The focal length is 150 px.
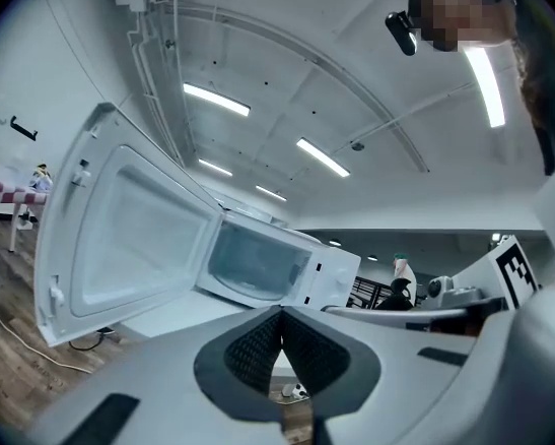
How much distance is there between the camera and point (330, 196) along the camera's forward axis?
465.8 centimetres

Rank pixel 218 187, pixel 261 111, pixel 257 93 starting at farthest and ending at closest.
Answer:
1. pixel 218 187
2. pixel 261 111
3. pixel 257 93

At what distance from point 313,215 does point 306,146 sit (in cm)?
279.4

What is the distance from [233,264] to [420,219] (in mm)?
3388

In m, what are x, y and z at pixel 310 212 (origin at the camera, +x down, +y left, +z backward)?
(-0.334, -1.144, -5.155)

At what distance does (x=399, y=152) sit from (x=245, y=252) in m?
3.381

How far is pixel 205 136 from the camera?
4.033 metres

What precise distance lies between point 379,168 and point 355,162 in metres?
0.579

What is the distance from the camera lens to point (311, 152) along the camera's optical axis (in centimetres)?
267.1

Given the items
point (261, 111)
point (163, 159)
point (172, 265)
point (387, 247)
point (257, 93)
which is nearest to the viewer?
point (163, 159)

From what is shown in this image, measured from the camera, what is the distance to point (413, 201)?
2482 mm

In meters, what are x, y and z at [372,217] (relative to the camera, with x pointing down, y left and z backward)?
(-0.121, -2.239, -3.243)

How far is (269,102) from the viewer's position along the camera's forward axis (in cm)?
254.4

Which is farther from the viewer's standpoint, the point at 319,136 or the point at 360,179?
the point at 360,179

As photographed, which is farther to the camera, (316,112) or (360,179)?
(360,179)

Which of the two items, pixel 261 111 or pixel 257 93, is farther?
pixel 261 111

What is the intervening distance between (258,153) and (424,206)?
427.7 cm

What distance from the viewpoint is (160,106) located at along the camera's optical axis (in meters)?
2.372

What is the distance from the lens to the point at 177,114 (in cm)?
298.1

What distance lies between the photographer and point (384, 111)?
179.0cm

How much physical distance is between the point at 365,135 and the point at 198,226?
313.5 cm

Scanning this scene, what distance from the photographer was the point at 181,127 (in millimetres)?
3502

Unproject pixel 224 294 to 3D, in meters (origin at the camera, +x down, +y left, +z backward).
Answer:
(0.193, 0.144, -0.380)
